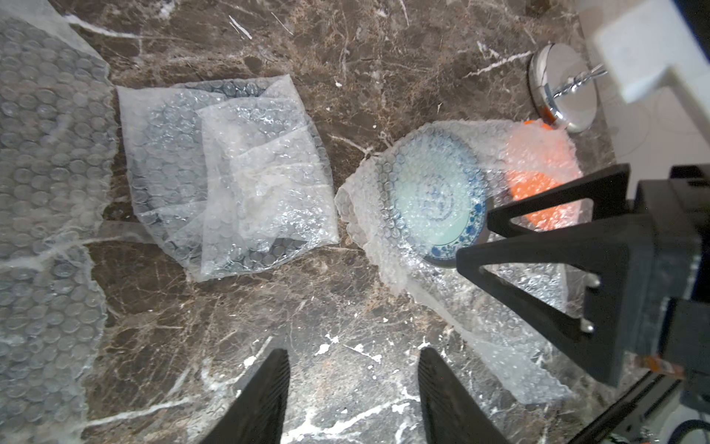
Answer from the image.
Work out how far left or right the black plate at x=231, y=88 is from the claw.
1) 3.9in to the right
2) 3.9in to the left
2) 3.9in to the left
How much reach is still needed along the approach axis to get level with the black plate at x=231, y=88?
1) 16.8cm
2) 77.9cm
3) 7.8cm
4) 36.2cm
1) 16.8cm
